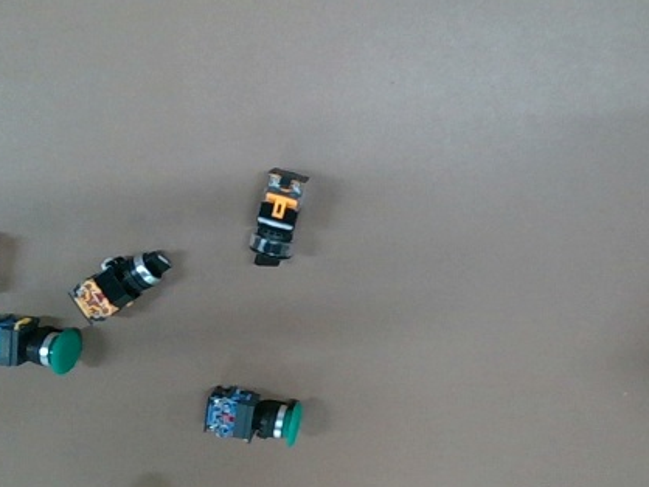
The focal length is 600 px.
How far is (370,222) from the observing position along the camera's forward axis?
0.49m

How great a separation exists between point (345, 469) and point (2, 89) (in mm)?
425

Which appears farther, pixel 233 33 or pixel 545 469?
pixel 545 469

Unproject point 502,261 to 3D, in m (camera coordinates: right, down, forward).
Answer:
(0.149, 0.015, 0.492)

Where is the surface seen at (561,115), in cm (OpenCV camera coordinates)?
(18.8, -10.2, 46.8)

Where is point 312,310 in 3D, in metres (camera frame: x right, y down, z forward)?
(-0.009, 0.058, 0.513)

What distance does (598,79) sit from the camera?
0.46 metres

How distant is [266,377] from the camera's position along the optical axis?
1.728 feet

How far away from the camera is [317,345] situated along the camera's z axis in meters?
0.52

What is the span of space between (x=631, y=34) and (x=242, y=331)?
0.39 metres

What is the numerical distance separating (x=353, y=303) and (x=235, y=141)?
0.533ft

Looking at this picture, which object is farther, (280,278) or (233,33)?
(280,278)

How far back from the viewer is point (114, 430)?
54.7 centimetres

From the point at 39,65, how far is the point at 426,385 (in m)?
0.41

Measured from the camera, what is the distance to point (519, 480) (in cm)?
52.6

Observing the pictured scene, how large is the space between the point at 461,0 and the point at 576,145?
14.4cm

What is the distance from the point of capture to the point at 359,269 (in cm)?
50.3

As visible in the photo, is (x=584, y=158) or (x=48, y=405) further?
(x=48, y=405)

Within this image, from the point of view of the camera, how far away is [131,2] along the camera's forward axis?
481 millimetres

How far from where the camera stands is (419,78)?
47.3cm

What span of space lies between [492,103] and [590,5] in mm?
102
